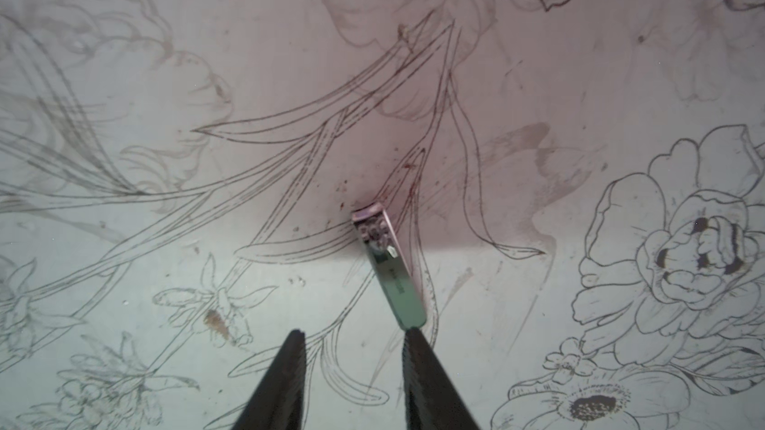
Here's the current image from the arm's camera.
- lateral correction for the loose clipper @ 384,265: right: 0.011 m
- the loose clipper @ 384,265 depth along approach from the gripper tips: 0.029 m
